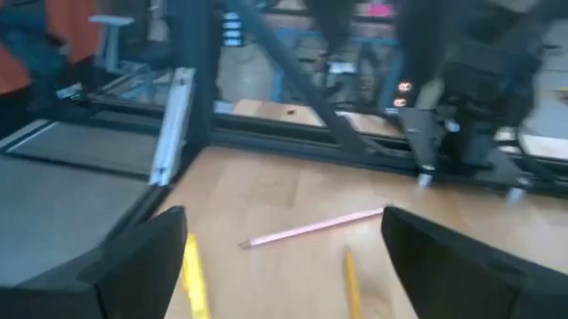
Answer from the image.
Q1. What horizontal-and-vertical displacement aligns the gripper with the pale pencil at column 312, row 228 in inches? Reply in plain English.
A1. 1.8 inches to the right and 4.4 inches down in the gripper frame.

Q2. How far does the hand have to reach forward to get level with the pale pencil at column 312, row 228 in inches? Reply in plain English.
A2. About 7.3 inches, forward only.

